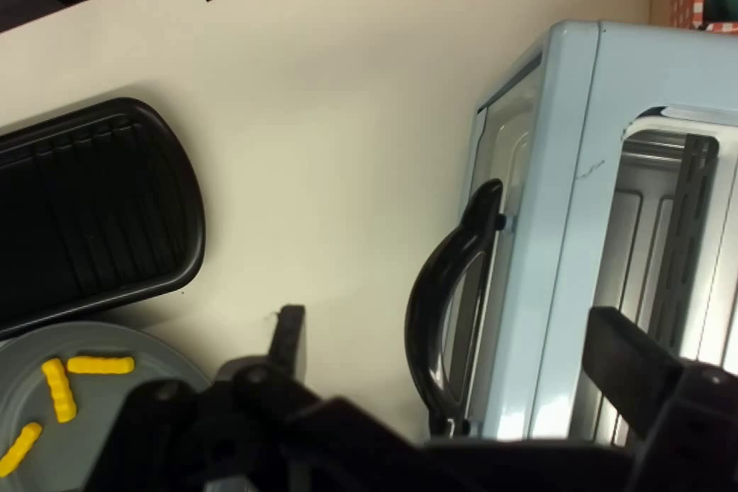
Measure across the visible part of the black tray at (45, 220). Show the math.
Real size ≈ 15.1 cm
Edges: (19, 131), (73, 315)
Size in the image = √((73 − 19)² + (315 − 131)²) = 192 px
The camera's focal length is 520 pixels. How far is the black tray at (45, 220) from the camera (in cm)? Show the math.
Depth = focal length × real size / size in the image = 520 × 15.1 / 192 = 40.9 cm
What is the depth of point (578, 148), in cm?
21.4
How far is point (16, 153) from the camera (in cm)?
42.9
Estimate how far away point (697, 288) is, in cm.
23.9
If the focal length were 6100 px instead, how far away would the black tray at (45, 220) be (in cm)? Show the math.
Depth = focal length × real size / size in the image = 6100 × 15.1 / 192 = 479.7 cm
